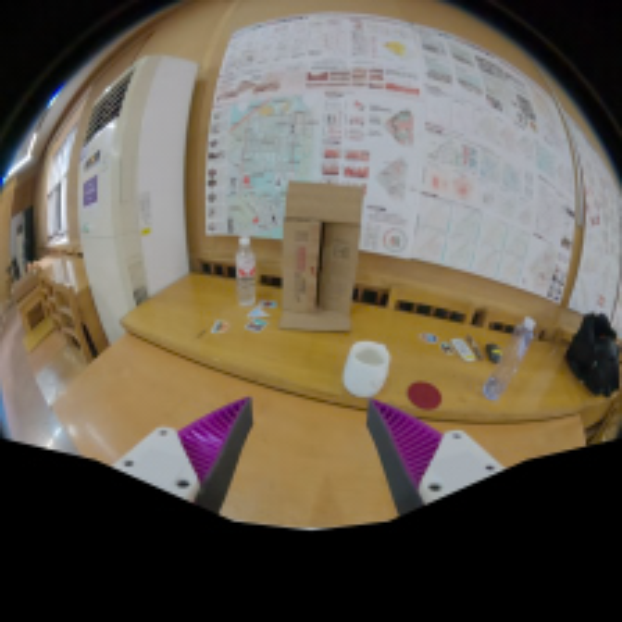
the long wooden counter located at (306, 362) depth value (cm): 58.8
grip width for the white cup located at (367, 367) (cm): 9.0
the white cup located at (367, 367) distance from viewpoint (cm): 44.4
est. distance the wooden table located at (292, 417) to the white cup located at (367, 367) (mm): 200
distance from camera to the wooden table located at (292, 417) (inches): 19.4
